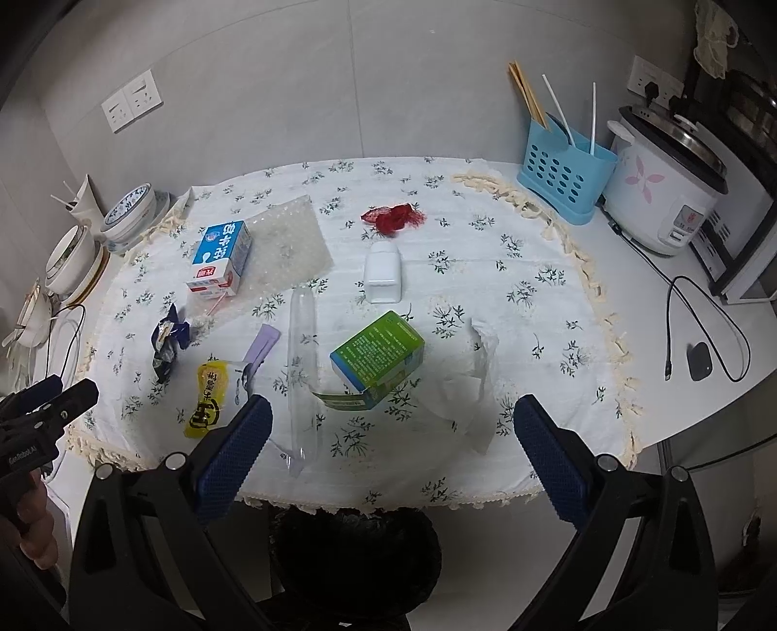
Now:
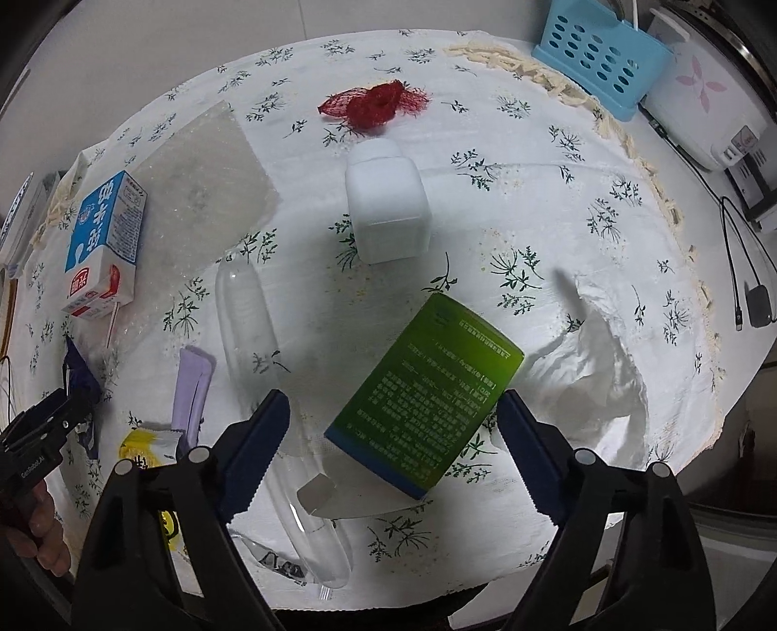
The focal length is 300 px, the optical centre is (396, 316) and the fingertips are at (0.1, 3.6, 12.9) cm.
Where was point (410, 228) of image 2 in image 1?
[392, 288]
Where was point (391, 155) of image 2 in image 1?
[390, 250]
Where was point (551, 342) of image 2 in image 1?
[458, 353]
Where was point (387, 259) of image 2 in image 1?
[379, 302]
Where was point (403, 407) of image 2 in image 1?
[365, 349]
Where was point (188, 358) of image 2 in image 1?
[265, 330]
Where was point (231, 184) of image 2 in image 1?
[307, 248]
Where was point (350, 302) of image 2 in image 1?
[357, 319]
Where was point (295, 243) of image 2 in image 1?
[336, 287]
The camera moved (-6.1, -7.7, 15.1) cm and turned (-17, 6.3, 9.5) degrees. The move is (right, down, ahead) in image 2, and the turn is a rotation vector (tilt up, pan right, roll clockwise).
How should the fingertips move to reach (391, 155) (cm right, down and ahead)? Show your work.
In image 1: (390, 250)
Lens distortion: large, but it has little effect on this depth
Without the rotation = (390, 250) rotated by (17, -6.3, -9.5) degrees = (334, 151)
Shift in x = 334 − 391 = -57 px
Pixels from centre = 334 − 396 = -62 px
Depth = (focal length × move right − pixels from centre × move ahead) / shift = (300 × (-6.1) − (-62) × 15.1) / (-57) = (-1830 − (-936.2)) / (-57) = -893.8 / (-57) = 15.7 cm
Right of the camera ≈ -0.3 cm
Down from the camera ≈ -9.4 cm
From the fingertips = (right, down, depth) − fingertips = (-0.3, -9.4, 15.7) − (0.1, 3.6, 12.9) = (-0.4, -13.0, 2.8) cm
Between the fingers? no
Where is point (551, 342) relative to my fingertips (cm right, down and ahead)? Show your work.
In image 1: (458, 353)
Lens distortion: too large to triangulate
Depth ≈ 16.4 cm
Right of the camera ≈ 9.4 cm
Down from the camera ≈ 1.6 cm
From the fingertips = (right, down, depth) − fingertips = (9.4, 1.6, 16.4) − (0.1, 3.6, 12.9) = (9.3, -2.0, 3.5) cm
Between the fingers? no
